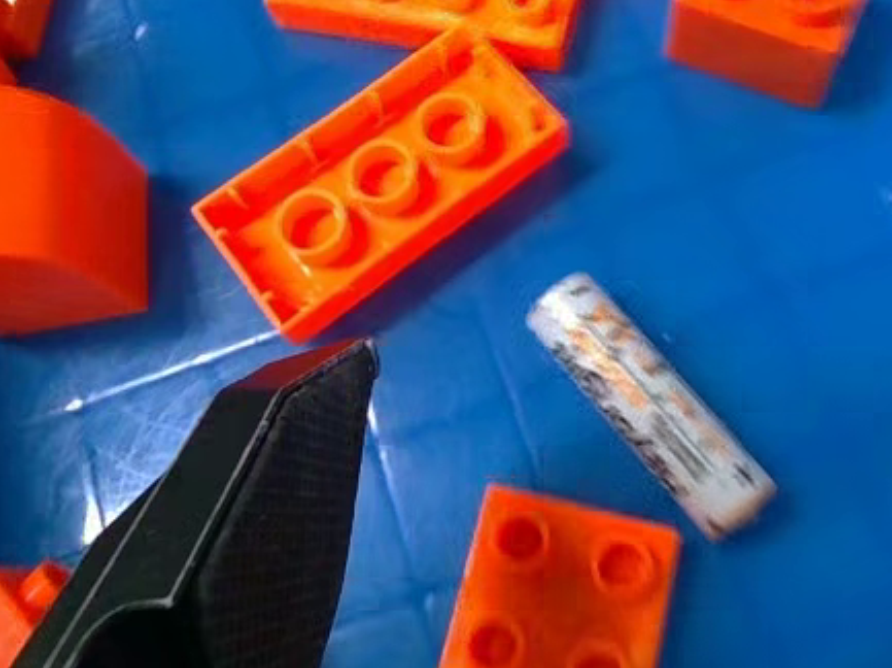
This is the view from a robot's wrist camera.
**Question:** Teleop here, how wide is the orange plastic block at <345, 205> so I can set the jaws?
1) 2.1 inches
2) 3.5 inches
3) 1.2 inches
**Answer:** 3

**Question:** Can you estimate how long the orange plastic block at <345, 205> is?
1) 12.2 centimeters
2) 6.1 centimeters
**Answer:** 2

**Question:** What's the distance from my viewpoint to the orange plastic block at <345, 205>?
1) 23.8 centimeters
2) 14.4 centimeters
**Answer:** 2

